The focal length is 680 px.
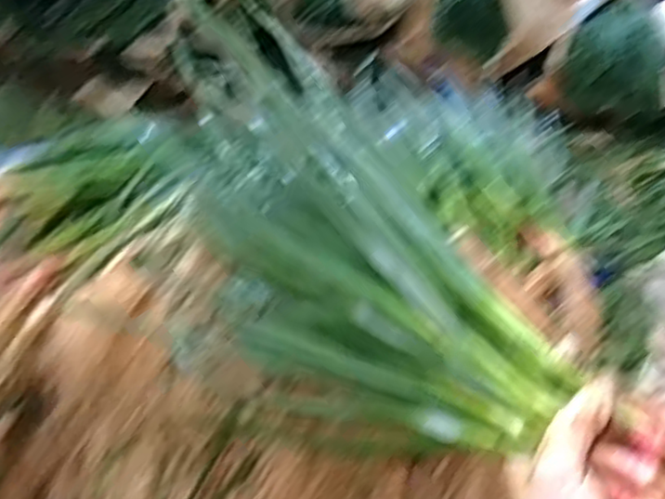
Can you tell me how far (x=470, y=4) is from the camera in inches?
77.19

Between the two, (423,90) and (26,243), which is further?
(423,90)

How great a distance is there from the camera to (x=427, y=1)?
1.983m

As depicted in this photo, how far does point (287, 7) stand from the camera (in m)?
2.156

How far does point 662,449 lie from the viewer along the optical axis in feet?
1.096

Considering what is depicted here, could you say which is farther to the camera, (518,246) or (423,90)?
(423,90)

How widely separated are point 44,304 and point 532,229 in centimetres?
51.7

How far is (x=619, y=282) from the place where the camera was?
2.756ft

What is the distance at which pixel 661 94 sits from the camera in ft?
5.580

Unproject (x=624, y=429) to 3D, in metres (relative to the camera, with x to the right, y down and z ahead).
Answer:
(0.162, 0.099, 0.362)

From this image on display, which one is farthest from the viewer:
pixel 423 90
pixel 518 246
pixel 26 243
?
pixel 423 90

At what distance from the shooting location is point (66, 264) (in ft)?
2.584

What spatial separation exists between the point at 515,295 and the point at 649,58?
55.71 inches

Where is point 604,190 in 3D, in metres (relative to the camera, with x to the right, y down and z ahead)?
(0.628, -0.136, 1.482)

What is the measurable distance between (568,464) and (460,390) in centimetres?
8.1

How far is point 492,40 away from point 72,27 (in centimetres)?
146.6

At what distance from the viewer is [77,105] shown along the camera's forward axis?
2367 mm

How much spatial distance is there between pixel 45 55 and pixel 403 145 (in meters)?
2.056

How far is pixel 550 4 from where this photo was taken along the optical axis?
1.974 metres

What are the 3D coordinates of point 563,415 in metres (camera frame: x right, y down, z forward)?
(0.125, 0.089, 0.357)

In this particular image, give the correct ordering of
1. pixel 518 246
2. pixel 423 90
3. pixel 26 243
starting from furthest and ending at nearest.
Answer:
pixel 423 90 → pixel 26 243 → pixel 518 246

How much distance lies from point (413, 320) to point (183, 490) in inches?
18.17
